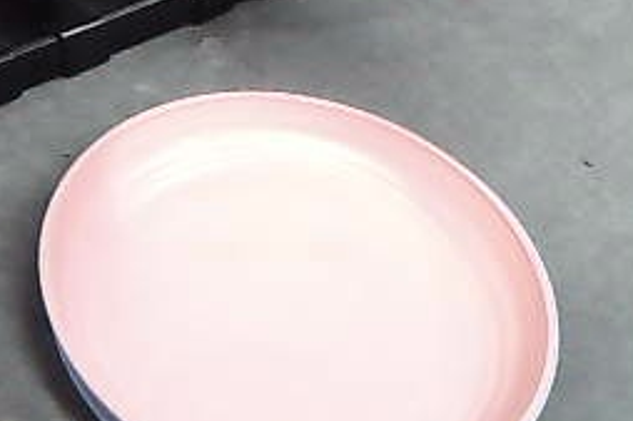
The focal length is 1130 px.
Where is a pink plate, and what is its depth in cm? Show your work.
Location: (297, 305)
Edges: (43, 233), (554, 368)
Span in the image = sqrt((554 - 43)**2 + (368 - 233)**2) = 529 px
Real span ~ 20.1 cm
Depth = focal length * real span / span in the image = 1130 * 20.1 / 529 = 42.9 cm
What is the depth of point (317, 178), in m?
0.507
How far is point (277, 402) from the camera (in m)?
0.428
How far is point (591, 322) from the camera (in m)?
0.511
